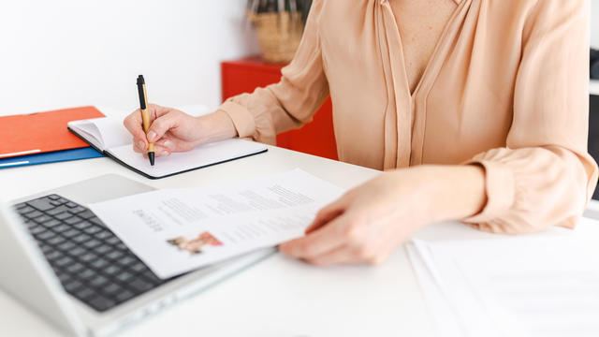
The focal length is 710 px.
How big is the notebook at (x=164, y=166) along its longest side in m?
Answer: 0.304 meters
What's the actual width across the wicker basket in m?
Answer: 0.164 meters
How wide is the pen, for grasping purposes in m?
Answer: 0.011 meters
